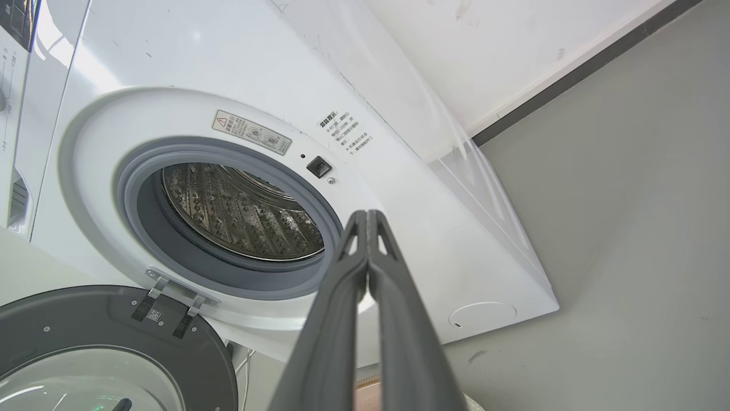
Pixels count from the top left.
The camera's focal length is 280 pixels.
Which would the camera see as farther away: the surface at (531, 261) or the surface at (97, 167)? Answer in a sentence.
The more distant is the surface at (531, 261).

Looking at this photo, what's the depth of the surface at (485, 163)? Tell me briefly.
About 770 mm.

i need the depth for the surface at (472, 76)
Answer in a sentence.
The camera is 793 mm from the surface at (472, 76).

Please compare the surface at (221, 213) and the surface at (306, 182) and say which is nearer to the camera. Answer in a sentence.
The surface at (306, 182) is closest.

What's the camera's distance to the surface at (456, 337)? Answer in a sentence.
That's 556 mm.

